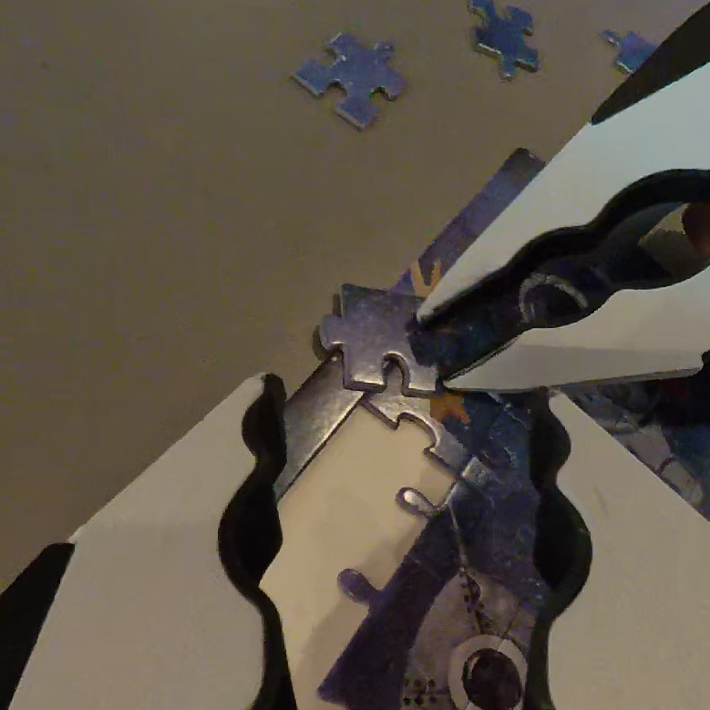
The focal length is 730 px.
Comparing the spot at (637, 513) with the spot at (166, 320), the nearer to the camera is the spot at (637, 513).
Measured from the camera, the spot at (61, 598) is 3.4 inches away.
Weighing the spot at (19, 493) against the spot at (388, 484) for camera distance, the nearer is the spot at (19, 493).
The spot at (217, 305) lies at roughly 7.5 inches from the camera.
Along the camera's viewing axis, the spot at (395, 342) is 7.9 inches out.
